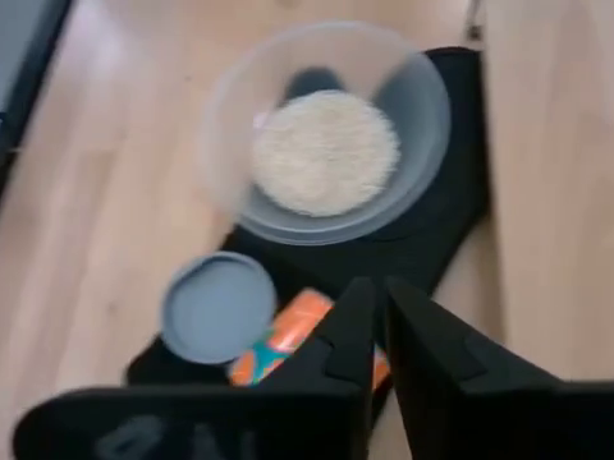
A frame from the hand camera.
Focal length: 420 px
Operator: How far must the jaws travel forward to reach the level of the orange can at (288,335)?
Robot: The orange can at (288,335): 0.073 m.
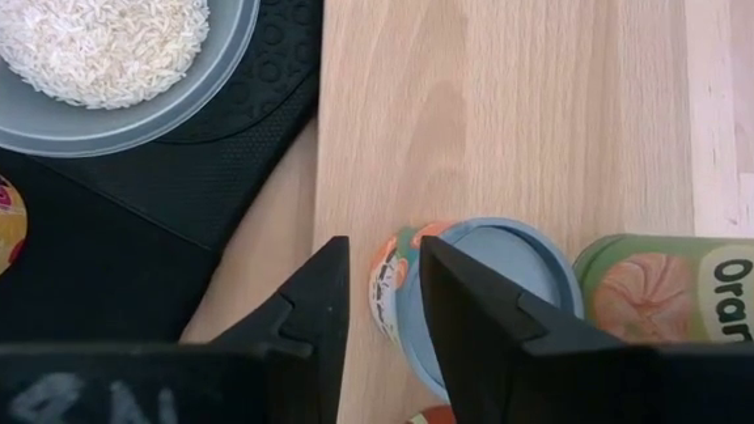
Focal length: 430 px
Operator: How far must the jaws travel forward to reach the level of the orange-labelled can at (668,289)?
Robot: The orange-labelled can at (668,289): 0.036 m.
